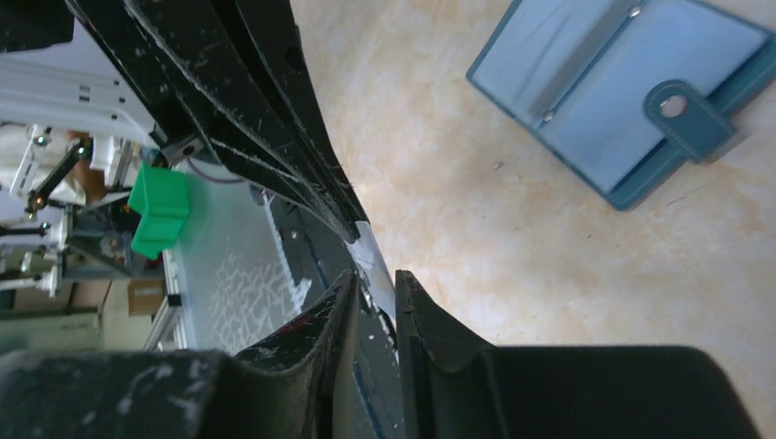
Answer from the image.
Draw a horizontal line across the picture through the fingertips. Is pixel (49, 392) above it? No.
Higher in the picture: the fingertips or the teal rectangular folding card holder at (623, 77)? The teal rectangular folding card holder at (623, 77).
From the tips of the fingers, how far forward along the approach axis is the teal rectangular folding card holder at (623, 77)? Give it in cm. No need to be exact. 13 centimeters.
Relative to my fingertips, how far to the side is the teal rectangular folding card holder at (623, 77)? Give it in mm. Right by 138 millimeters.
